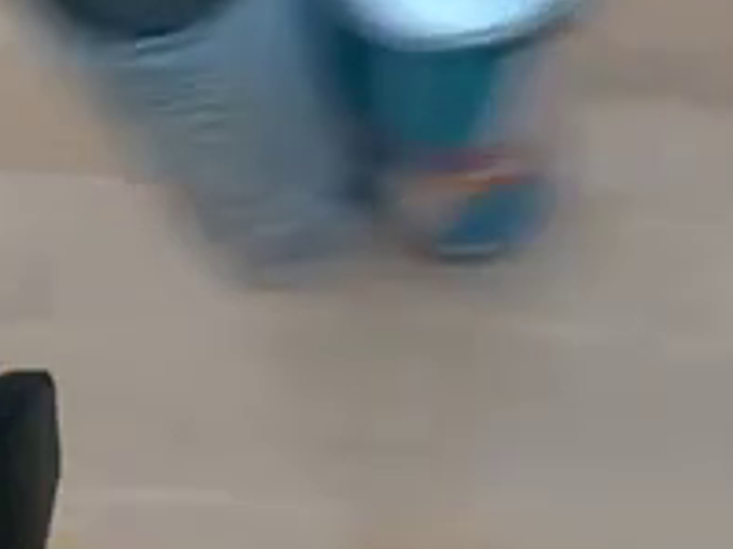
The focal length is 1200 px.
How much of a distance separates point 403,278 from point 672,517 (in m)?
0.098

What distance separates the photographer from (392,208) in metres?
0.347

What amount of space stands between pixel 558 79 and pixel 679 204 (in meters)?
0.053

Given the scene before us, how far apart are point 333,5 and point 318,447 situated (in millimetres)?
142

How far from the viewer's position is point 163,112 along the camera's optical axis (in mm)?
234

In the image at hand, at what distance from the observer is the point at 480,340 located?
0.342 m

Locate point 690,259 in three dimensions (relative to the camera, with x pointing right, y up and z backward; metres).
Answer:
(0.092, 0.005, -0.344)

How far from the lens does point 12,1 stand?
15.26 inches

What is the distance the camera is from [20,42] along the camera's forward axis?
0.383 metres

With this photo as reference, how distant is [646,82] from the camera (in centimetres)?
36.0

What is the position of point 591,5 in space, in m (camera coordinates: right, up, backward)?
(0.069, 0.084, -0.370)

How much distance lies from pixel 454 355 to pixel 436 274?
0.024m

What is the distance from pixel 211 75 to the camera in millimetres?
224

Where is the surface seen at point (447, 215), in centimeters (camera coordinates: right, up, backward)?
(2.1, 1.6, -31.7)

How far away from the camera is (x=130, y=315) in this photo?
0.354m

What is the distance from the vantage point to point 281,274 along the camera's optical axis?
0.350 meters

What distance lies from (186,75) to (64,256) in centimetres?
15.5

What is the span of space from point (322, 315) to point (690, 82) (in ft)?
0.427
